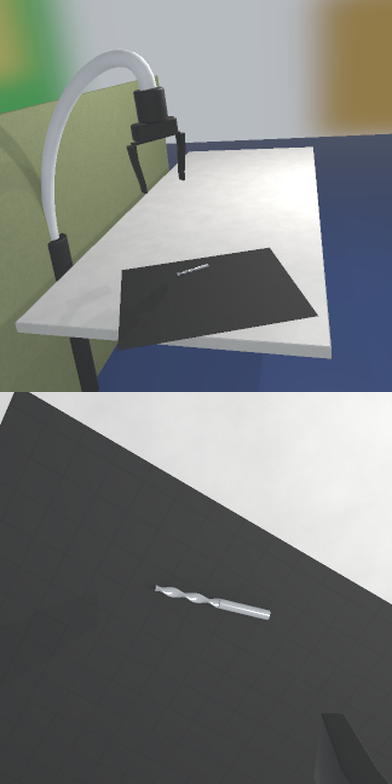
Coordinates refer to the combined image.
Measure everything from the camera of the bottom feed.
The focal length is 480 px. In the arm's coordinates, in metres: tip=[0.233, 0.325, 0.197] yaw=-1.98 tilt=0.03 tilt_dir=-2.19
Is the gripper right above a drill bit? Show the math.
Drill bit: pixel (217, 602)
Where the gripper would land: (171, 545)
Error right in the picture ≈ 0.036 m
Error up in the picture ≈ -0.042 m
Picture right, in the arm's axes = (cos(yaw), sin(yaw)) = (cos(-1.98), sin(-1.98)) = (-0.398, -0.917)
Picture up, in the arm's axes = (-sin(yaw), cos(yaw)) = (0.917, -0.398)
Move = error right · picture right + error up · picture up = 0.036 · (-0.398, -0.917) + (-0.042) · (0.917, -0.398) = (-0.053, -0.016) m
New position = tip + move = (0.233, 0.325) + (-0.053, -0.016) = (0.180, 0.309) m
Length of the move = √((-0.053)² + (-0.016)²) = 0.055 m
Lined up (within 0.02 m)? 0.055 ≥ 0.02, so no
